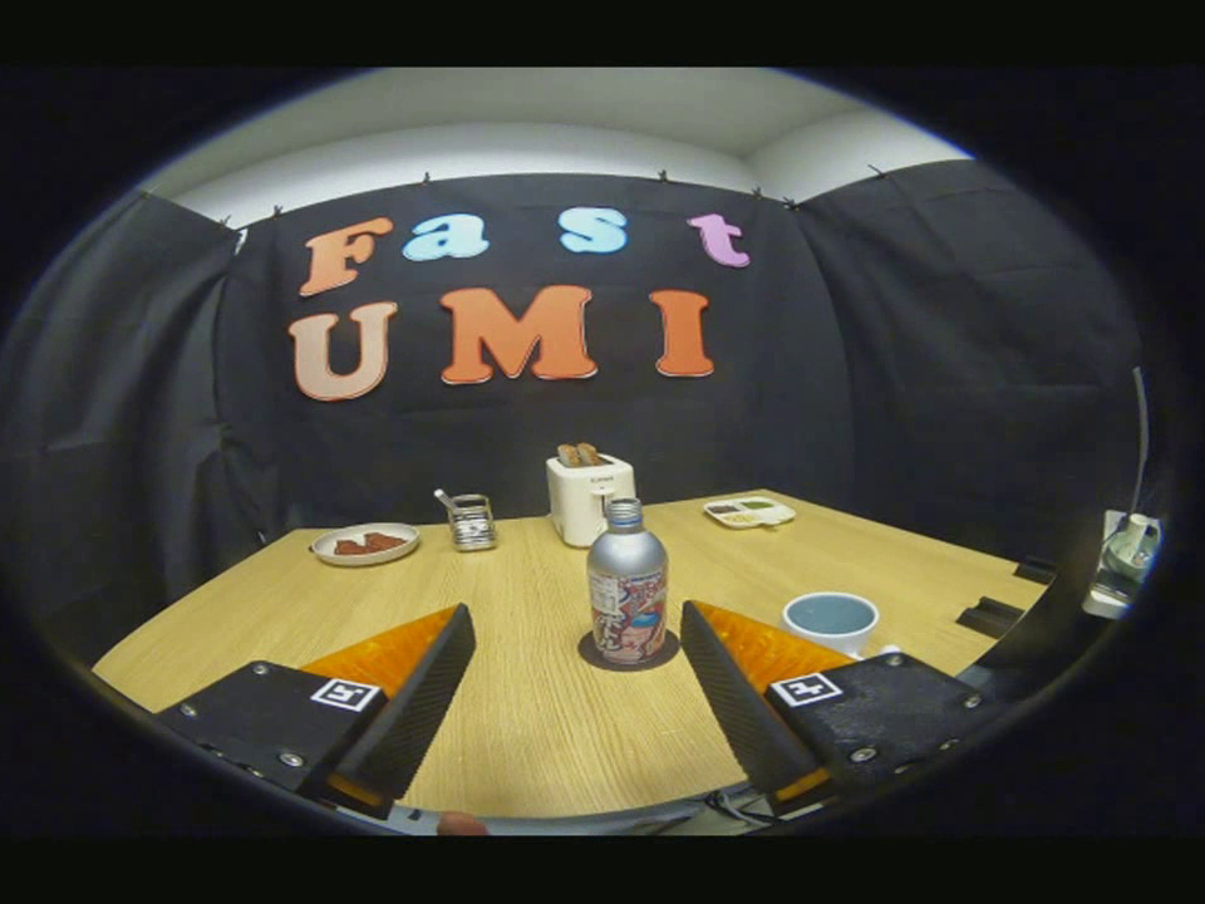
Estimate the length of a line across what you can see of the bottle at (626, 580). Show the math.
True span ≈ 6.6 cm
Edge pixels: (588, 580), (668, 580)
Span in pixels = 668 − 588 = 80 px
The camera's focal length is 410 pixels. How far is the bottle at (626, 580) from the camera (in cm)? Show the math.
Distance = focal length × true span / span in pixels = 410 × 6.6 / 80 = 33.8 cm
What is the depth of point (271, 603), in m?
0.441
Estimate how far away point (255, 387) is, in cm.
82.4
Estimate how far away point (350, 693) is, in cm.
7.6
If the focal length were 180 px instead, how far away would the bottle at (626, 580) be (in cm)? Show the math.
Distance = focal length × true span / span in pixels = 180 × 6.6 / 80 = 14.8 cm
